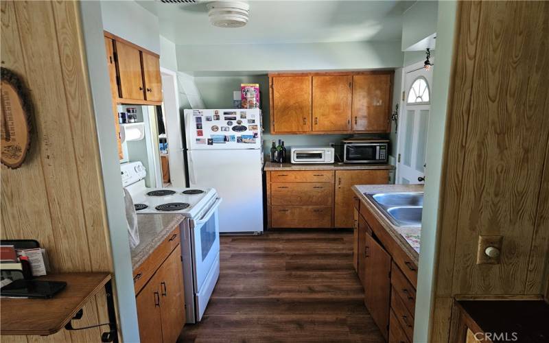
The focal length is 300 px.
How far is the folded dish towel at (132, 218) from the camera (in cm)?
158.0
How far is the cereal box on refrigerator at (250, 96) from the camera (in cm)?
382.8
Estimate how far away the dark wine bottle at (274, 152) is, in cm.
420.7
